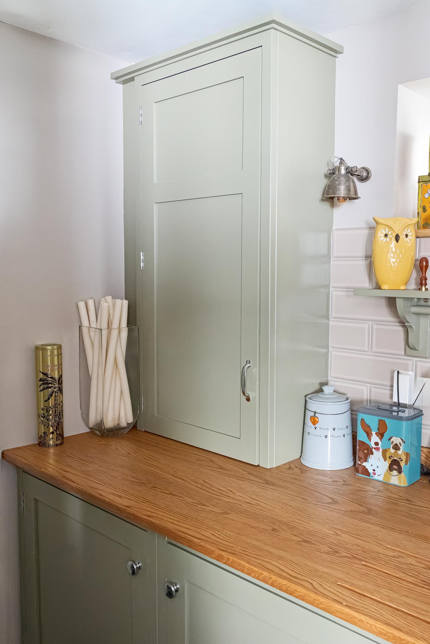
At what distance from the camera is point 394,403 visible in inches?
61.7

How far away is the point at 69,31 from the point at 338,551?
1.73 m

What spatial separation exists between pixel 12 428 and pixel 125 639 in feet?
2.41

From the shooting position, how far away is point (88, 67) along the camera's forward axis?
1.92 meters

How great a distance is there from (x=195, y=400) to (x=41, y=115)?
3.52 feet

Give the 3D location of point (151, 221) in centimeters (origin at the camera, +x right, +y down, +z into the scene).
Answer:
(-22, -35, 184)

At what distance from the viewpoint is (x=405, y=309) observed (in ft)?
5.00

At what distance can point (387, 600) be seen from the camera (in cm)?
94

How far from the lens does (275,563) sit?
1061 millimetres

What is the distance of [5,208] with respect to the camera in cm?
172

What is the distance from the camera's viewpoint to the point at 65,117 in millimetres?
1854

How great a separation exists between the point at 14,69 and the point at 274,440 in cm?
142

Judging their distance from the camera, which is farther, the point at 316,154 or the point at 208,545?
the point at 316,154

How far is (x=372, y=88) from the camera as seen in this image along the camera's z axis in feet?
5.26

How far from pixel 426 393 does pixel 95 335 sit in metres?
1.05

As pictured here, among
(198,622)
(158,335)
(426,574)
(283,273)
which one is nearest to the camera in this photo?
(426,574)

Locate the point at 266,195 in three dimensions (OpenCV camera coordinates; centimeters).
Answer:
(14, -35, 149)

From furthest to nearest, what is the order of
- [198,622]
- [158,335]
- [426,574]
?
[158,335] > [198,622] > [426,574]

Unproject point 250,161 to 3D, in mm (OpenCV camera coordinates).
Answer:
(100, -454, 1521)

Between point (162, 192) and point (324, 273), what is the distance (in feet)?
1.96

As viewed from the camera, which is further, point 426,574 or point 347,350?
point 347,350

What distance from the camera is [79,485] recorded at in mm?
1455
